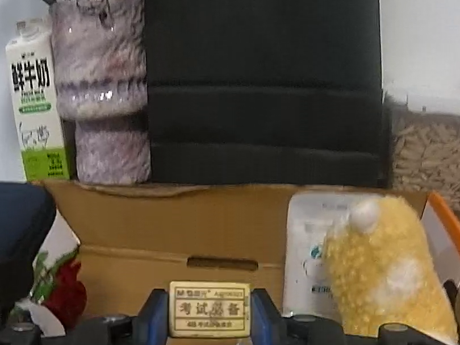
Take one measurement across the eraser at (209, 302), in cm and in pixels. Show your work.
Real size ≈ 1.8 cm
Edges: (209, 338), (210, 282)
Size in pixels = √((210 − 209)² + (338 − 282)²) = 56 px
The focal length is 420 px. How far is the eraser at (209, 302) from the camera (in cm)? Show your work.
Distance = focal length × real size / size in pixels = 420 × 1.8 / 56 = 13.5 cm
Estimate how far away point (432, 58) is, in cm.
44.9
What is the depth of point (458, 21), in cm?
41.9
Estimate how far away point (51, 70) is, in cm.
52.4
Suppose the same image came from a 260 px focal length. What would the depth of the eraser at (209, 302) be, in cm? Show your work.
Distance = focal length × real size / size in pixels = 260 × 1.8 / 56 = 8.4 cm
